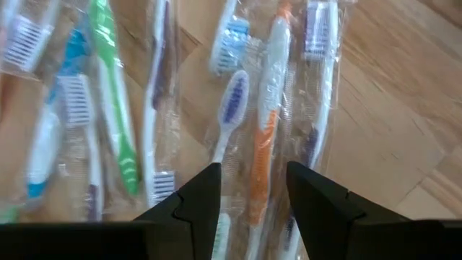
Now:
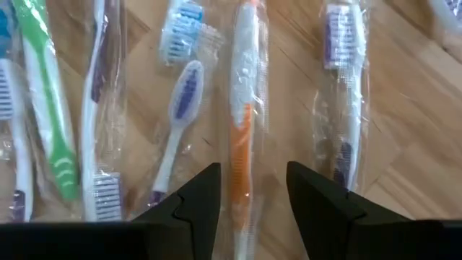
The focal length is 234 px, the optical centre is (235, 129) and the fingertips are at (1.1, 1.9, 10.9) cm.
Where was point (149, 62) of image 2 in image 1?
[200, 73]
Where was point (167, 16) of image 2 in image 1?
[217, 32]
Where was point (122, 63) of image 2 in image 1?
[176, 74]
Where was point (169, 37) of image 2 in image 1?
[218, 50]
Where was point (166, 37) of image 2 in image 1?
[216, 50]
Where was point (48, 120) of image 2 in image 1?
[115, 126]
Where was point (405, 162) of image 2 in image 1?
[452, 165]
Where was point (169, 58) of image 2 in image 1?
[218, 68]
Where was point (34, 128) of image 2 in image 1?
[105, 132]
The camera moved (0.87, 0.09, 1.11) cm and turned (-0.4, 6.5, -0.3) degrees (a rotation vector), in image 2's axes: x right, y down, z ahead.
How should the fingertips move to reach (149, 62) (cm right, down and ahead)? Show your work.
In image 1: (200, 73)
Lens distortion: small
With the camera's turn undone = (200, 73) rotated by (0.4, -6.5, 0.3) degrees = (172, 70)
Parallax in x = 172 - 149 = 23 px
Pixels from centre = 172 - 235 = -63 px
Depth = (focal length × move right - pixels from centre × move ahead) / parallax = (234 × 0.87 - (-63) × 1.11) / 23 = (203.58 - (-69.93)) / 23 = 273.51 / 23 = 11.9 cm
Right of the camera = (x - centre x) × depth / focal length = (149 - 235) × 11.9 / 234 = -4.4 cm
Down from the camera = (y - centre y) × depth / focal length = (62 - 129) × 11.9 / 234 = -3.4 cm
From the fingertips = (right, down, depth) - fingertips = (-4.4, -3.4, 11.9) - (1.1, 1.9, 10.9) = (-5.5, -5.3, 1.0) cm
Between the fingers? no
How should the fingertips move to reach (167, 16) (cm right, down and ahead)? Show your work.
In image 1: (217, 32)
Lens distortion: small
With the camera's turn undone = (217, 32) rotated by (0.4, -6.5, 0.3) degrees = (190, 28)
Parallax in x = 190 - 167 = 23 px
Pixels from centre = 190 - 235 = -45 px
Depth = (focal length × move right - pixels from centre × move ahead) / parallax = (234 × 0.87 - (-45) × 1.11) / 23 = (203.58 - (-49.95)) / 23 = 253.53 / 23 = 11.0 cm
Right of the camera = (x - centre x) × depth / focal length = (167 - 235) × 11.0 / 234 = -3.2 cm
Down from the camera = (y - centre y) × depth / focal length = (16 - 129) × 11.0 / 234 = -5.3 cm
From the fingertips = (right, down, depth) - fingertips = (-3.2, -5.3, 11.0) - (1.1, 1.9, 10.9) = (-4.3, -7.2, 0.1) cm
Between the fingers? no
